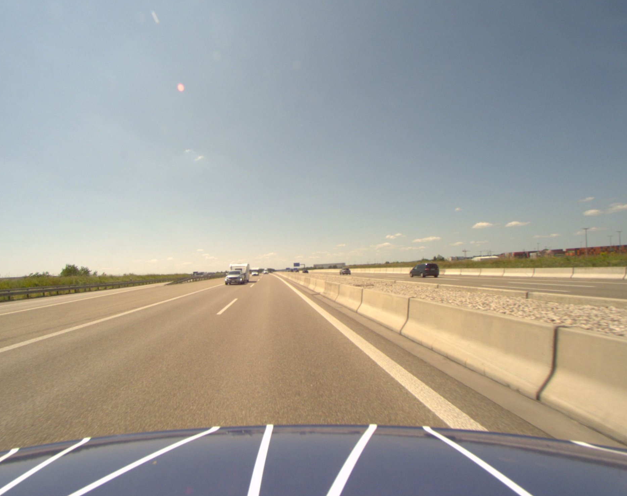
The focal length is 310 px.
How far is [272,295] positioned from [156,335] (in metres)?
11.3

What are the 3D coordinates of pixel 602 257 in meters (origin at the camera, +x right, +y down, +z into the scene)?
(23.66, 0.94, 29.49)

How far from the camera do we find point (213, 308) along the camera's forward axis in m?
12.8

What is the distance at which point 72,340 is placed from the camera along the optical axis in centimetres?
679

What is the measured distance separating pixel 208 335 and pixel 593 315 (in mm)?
7523

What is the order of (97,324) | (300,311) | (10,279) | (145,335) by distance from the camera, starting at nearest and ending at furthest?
(145,335)
(97,324)
(300,311)
(10,279)

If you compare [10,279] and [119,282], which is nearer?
[10,279]

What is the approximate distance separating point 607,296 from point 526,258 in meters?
24.9

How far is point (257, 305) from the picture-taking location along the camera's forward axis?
1380cm

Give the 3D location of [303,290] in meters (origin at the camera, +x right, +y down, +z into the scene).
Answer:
(-0.93, 3.17, 22.56)

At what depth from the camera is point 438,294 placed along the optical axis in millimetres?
9849

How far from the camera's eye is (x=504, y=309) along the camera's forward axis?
6.34 meters

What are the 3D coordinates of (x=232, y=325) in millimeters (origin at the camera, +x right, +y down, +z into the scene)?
(-2551, 2358, 8932)

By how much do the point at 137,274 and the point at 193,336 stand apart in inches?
2496

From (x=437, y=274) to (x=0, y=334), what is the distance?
35.5 meters

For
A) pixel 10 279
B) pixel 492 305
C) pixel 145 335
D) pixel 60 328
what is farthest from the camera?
pixel 10 279

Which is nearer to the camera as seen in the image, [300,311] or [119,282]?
[300,311]

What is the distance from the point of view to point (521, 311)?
5.89 m

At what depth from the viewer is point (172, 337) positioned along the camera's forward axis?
23.6ft

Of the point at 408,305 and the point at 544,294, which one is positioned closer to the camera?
the point at 408,305

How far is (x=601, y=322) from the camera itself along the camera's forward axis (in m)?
5.03

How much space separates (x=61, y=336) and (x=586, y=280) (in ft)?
105

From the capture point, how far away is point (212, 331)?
7.93 m
